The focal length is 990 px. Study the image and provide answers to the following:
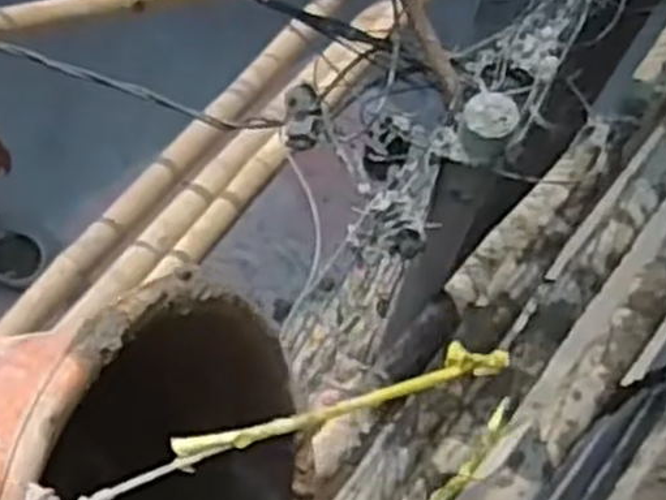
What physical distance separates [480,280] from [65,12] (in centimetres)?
77.8

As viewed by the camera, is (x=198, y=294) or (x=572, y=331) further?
(x=572, y=331)

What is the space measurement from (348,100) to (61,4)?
2.080 feet

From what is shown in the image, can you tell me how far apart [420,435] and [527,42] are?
537 millimetres

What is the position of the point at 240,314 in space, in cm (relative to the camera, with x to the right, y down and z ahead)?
(-4.8, 3.3, 50.5)

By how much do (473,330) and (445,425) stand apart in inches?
5.27

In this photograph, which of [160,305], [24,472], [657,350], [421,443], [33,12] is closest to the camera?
[24,472]

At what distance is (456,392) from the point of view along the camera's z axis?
1.391m

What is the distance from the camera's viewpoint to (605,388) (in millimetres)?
1397

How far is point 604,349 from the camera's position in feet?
4.703

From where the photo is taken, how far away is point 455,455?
1.365 meters

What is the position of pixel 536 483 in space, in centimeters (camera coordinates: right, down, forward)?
(25.4, 29.9, 134.8)

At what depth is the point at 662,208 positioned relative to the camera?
59.66 inches

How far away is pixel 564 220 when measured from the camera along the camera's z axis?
1.463 meters

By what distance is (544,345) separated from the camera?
1.435 meters

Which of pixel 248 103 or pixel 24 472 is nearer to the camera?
pixel 24 472

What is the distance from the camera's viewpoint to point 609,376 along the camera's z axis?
139.9cm

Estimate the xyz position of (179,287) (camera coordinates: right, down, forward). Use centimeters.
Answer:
(-7.3, 1.8, 46.3)

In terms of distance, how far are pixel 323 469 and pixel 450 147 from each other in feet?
1.735

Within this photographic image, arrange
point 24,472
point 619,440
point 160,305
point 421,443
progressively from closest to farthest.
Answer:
point 24,472, point 160,305, point 421,443, point 619,440

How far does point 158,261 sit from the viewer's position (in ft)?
4.744

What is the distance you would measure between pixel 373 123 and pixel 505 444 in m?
0.484
